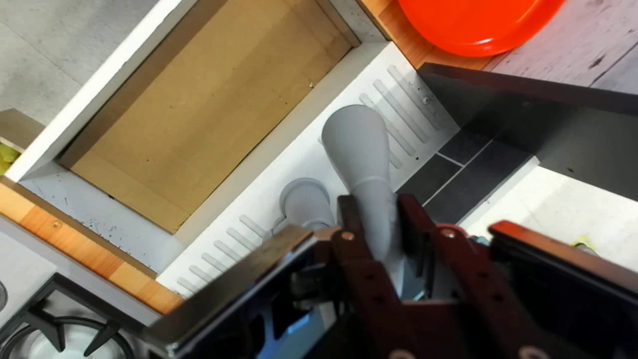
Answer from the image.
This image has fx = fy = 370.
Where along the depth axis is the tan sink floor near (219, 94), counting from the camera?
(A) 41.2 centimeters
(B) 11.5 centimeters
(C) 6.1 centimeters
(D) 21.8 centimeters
A

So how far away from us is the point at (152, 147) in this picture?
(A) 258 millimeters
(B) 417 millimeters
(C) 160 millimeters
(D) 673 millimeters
B

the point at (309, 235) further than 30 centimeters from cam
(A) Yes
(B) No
B

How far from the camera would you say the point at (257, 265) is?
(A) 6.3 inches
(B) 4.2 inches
B

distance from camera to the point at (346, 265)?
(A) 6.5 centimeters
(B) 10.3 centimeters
B

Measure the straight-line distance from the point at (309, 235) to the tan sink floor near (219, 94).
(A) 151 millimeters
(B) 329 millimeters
B

